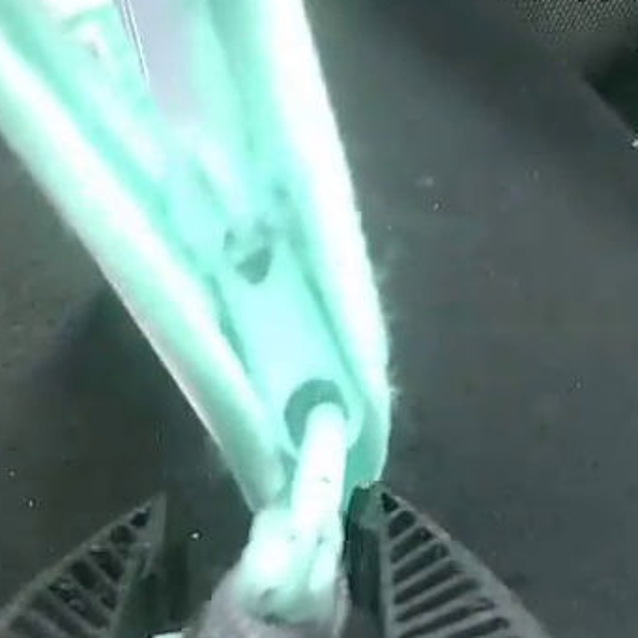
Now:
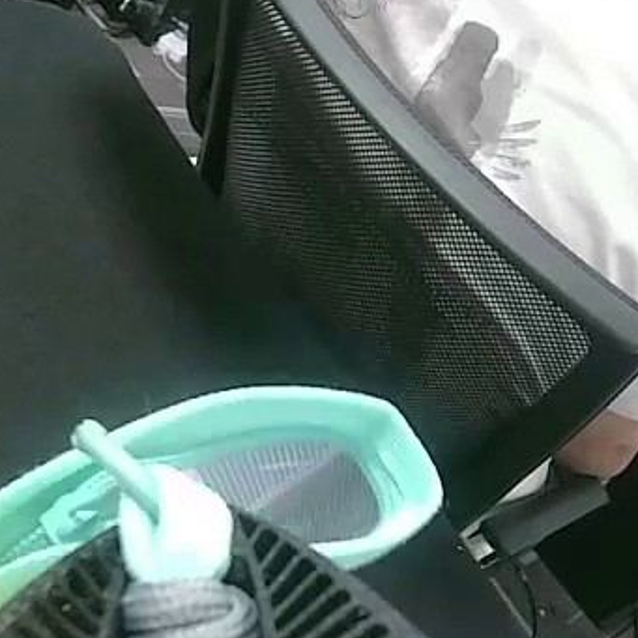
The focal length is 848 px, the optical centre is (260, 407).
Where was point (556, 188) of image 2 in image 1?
out of view
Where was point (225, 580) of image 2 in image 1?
moved
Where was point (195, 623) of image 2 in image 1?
moved
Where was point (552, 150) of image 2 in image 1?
out of view
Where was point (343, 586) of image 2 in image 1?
on the gripper
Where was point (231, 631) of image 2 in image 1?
moved
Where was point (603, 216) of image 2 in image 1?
out of view
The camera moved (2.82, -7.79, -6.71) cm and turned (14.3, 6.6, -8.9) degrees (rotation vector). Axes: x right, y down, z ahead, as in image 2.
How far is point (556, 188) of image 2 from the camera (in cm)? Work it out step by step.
In image 1: out of view, so can't triangulate
Estimated depth: about 63.7 cm
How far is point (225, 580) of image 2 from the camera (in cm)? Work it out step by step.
In image 1: it moved, so can't triangulate
Estimated depth: about 12.0 cm
